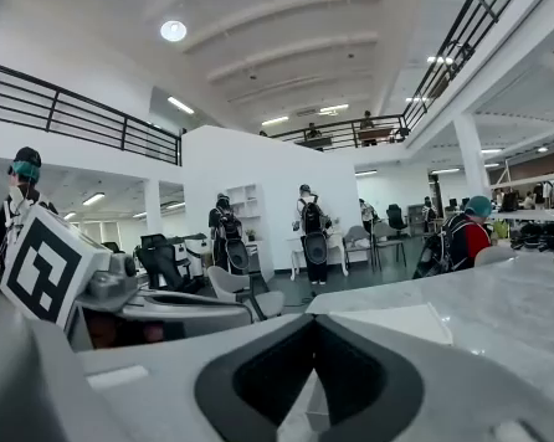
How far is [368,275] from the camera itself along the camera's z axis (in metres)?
2.671

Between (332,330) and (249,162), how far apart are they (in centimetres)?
401.1

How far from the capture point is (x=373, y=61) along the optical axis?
170.16 inches

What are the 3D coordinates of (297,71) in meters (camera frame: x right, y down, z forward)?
(0.459, -4.871, 5.178)

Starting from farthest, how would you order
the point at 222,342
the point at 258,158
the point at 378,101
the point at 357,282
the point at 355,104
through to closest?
the point at 355,104
the point at 378,101
the point at 258,158
the point at 357,282
the point at 222,342

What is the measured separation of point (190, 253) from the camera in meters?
3.665

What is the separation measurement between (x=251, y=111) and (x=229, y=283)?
24.894ft

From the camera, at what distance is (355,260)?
3233mm

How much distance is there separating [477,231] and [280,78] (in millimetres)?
6899

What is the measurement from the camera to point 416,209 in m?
4.459

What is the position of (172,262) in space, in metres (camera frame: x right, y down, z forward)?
(-1.354, 0.519, 2.317)

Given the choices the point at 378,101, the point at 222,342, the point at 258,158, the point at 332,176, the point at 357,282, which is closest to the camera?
the point at 222,342

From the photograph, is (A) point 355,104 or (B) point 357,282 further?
(A) point 355,104

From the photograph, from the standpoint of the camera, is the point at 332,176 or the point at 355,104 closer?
the point at 332,176

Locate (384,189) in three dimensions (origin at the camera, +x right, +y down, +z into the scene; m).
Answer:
(3.043, -0.936, 4.754)

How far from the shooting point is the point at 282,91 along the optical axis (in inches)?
240.73

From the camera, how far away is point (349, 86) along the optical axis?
5.642 m

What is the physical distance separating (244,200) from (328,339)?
3.847 metres

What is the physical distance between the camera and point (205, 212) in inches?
164.01

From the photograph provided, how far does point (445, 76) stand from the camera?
6.582 ft

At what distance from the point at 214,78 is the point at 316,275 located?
6.647 m

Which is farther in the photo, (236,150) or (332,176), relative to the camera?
(236,150)

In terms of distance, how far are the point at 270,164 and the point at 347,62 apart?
452.6 centimetres
